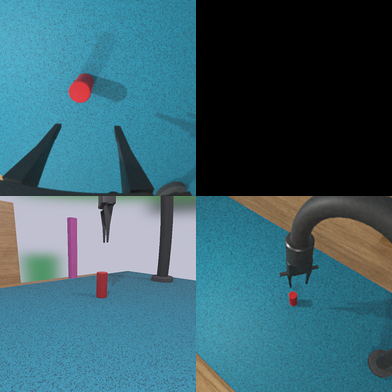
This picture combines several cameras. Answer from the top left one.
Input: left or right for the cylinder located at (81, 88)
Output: Left, that's it.
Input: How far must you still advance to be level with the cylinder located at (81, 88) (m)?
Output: About 0.079 m, forward only.
